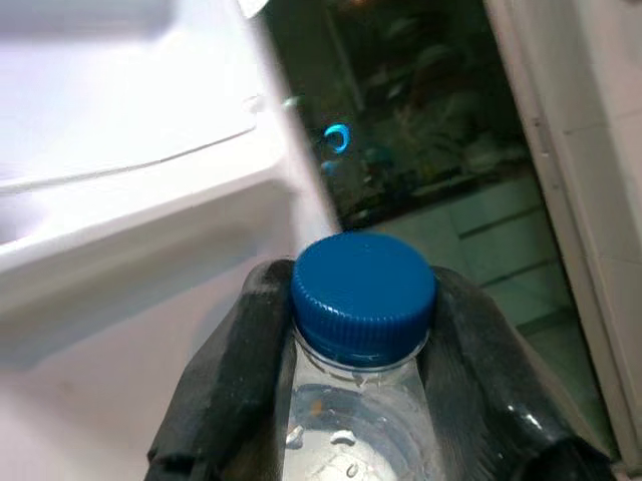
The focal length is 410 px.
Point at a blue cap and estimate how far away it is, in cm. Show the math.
Pixel: (364, 288)
Endpoints: (293, 300), (433, 300)
Span in pixels = 433 - 293 = 140 px
Real span ≈ 2.6 cm
Distance = focal length · real span / span in pixels = 410 · 2.6 / 140 = 7.6 cm
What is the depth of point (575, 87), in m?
0.825
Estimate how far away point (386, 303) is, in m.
0.072
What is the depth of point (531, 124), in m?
0.908
